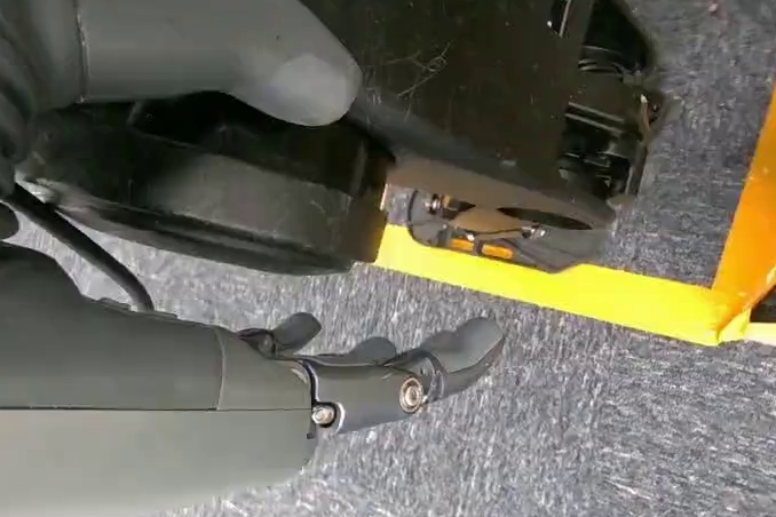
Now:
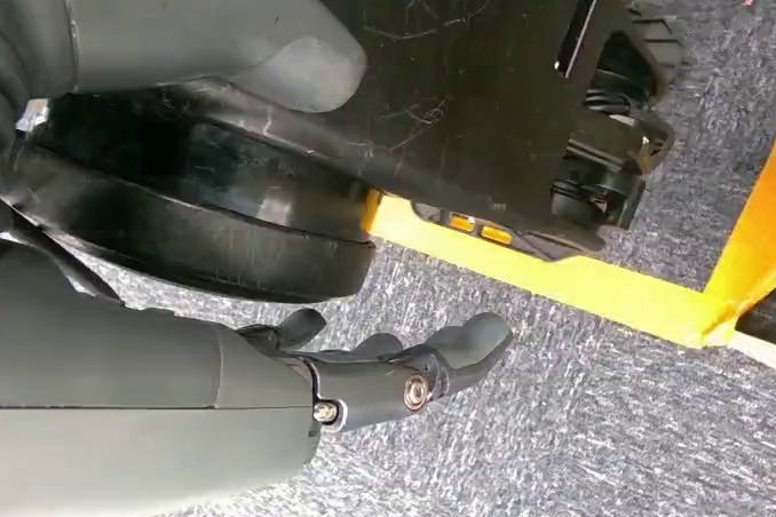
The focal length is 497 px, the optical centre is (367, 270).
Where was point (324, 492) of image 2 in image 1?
out of view
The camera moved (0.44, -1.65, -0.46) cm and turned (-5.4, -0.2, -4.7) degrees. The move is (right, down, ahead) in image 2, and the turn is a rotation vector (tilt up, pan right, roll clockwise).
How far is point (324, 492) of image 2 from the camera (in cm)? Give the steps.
In image 1: out of view, so can't triangulate
Depth by eye ≈ 53.2 cm
